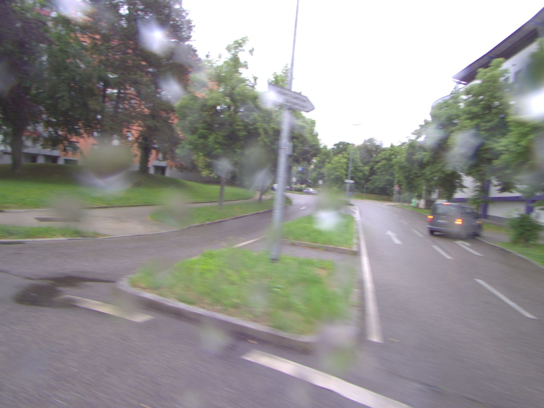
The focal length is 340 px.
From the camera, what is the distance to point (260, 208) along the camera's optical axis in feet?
83.6

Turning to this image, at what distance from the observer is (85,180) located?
27.9 m

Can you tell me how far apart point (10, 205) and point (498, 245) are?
20893mm

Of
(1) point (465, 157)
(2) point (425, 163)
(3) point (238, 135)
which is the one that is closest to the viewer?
(3) point (238, 135)

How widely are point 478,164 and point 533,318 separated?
22937mm

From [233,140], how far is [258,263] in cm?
1369

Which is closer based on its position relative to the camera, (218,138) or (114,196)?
(218,138)

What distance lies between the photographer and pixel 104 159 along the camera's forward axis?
28491mm

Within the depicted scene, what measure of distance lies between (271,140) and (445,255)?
57.4 ft

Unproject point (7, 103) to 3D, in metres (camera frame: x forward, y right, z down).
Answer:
(19.83, -15.26, -5.57)

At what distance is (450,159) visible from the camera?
106 feet

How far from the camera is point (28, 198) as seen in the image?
14221 mm

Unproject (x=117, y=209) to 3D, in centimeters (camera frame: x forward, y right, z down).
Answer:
(1666, -761, 28)

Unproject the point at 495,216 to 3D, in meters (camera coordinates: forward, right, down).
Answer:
(34.96, 23.60, 1.26)

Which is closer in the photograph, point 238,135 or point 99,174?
point 238,135

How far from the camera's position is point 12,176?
26198mm

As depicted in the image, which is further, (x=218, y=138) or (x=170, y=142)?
(x=170, y=142)

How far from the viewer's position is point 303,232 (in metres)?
11.7

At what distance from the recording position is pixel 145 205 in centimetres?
1936

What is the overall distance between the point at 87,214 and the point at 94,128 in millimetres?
18144

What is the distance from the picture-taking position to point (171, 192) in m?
29.3

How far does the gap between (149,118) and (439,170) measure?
2720 cm

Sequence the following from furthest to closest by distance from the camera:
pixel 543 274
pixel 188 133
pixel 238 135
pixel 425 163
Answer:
pixel 425 163 > pixel 238 135 > pixel 188 133 > pixel 543 274
